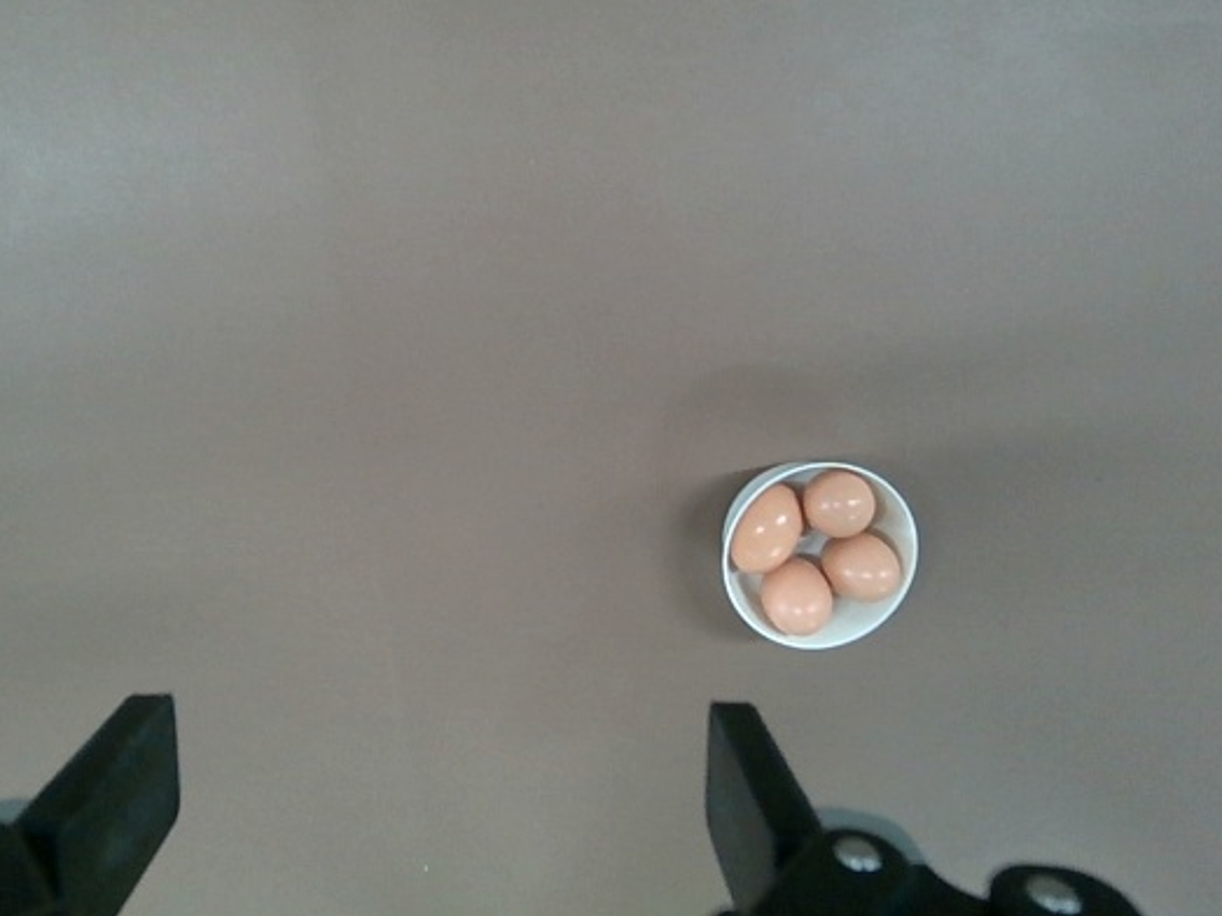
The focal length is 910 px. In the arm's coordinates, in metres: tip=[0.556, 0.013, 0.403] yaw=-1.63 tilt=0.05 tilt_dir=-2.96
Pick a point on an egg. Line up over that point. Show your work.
Egg: pixel (767, 533)
Where the gripper would land: (478, 381)
Gap right in the image ≈ 0.172 m
Gap up in the image ≈ -0.089 m
Image right, in the arm's axes = (cos(yaw), sin(yaw)) = (cos(-1.63), sin(-1.63)) = (-0.059, -0.998)
Image up, in the arm's axes = (-sin(yaw), cos(yaw)) = (0.998, -0.059)
Move = gap right * image right + gap up * image up = 0.172 * (-0.059, -0.998) + (-0.089) * (0.998, -0.059) = (-0.099, -0.166) m
Target = tip + move = (0.556, 0.013) + (-0.099, -0.166) = (0.457, -0.153) m
Length of the move = sqrt((-0.099)^2 + (-0.166)^2) = 0.193 m
Lined up to begin with (within 0.02 m)? 0.193 >= 0.02, so no
